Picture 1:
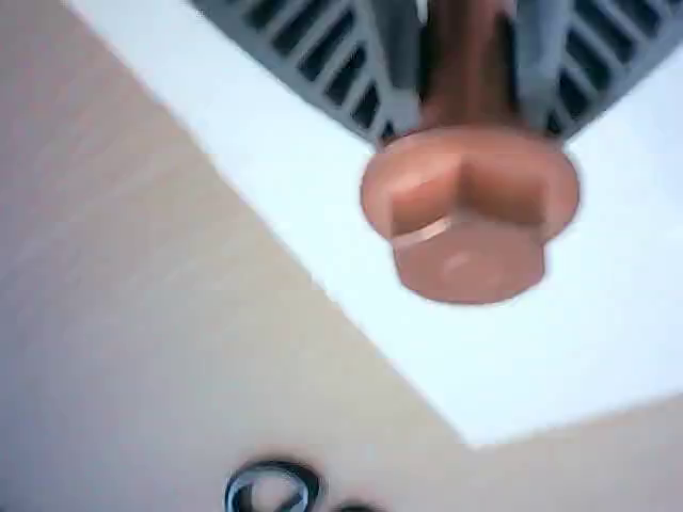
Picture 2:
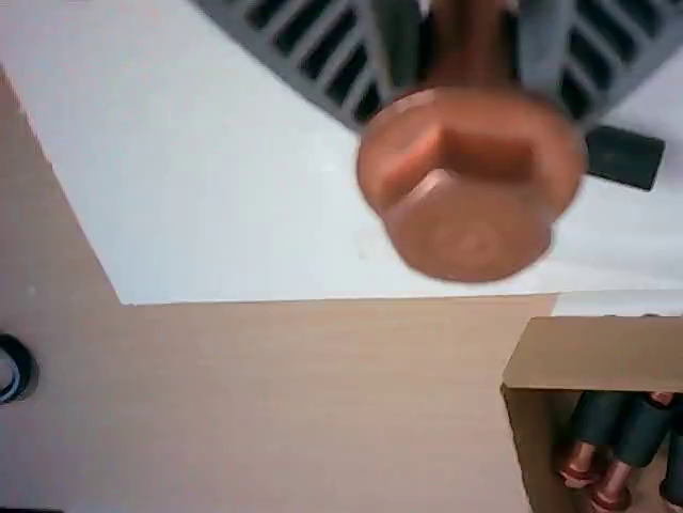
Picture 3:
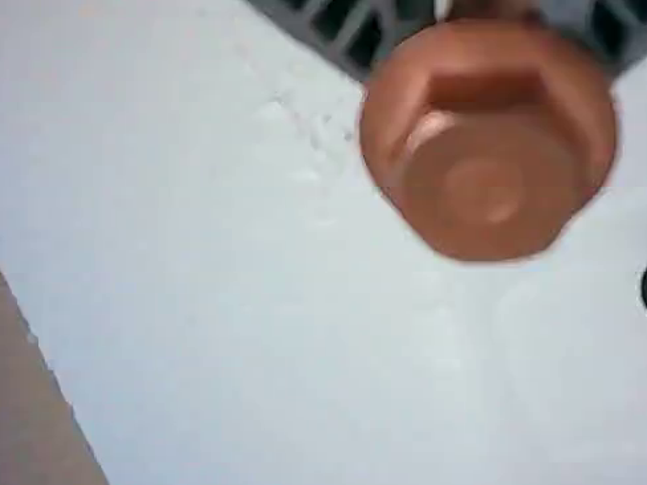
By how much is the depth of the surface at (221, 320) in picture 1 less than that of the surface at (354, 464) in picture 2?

4.2cm

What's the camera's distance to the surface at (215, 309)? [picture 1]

26.6cm

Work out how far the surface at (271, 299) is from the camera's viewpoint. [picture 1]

26.8cm

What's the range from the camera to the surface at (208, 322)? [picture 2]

30.1cm

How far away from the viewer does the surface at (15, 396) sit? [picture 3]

24.6cm

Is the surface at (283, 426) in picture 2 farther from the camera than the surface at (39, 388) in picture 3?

yep

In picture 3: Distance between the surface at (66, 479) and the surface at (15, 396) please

3.9cm

